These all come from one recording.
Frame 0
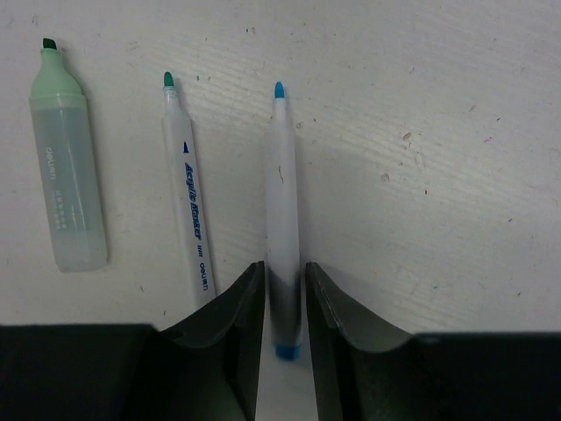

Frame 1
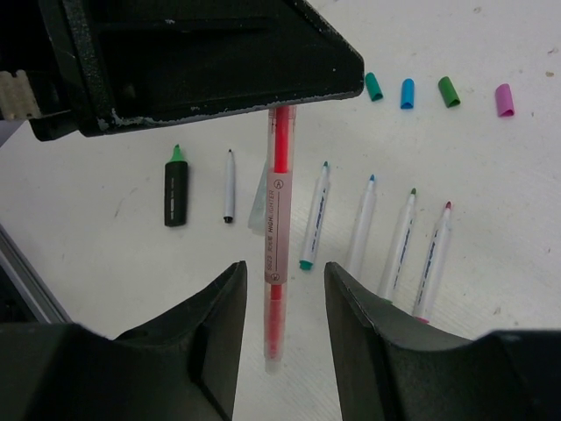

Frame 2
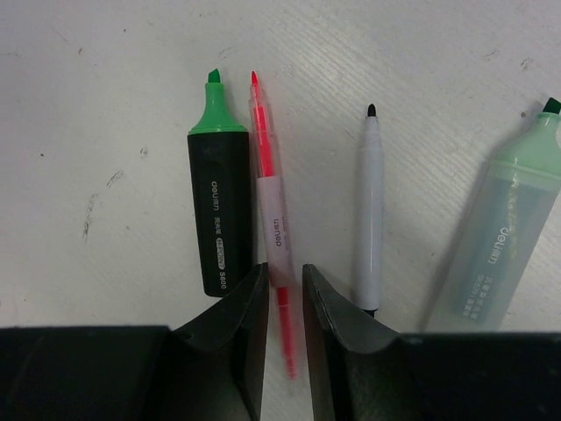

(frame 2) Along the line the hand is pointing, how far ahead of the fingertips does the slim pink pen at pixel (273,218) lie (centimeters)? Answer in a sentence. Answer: That'd be 1.4 centimetres.
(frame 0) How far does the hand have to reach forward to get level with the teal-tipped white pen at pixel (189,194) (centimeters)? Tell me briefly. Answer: 2.0 centimetres.
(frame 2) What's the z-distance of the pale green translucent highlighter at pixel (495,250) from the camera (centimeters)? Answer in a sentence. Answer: I'd estimate 12.4 centimetres.
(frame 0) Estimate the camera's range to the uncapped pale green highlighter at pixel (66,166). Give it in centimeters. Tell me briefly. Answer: 15.0 centimetres or so.
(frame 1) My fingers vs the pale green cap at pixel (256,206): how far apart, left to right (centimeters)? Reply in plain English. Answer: Roughly 3.0 centimetres left for the pale green cap at pixel (256,206).
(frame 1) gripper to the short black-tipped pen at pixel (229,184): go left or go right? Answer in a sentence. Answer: The answer is left.
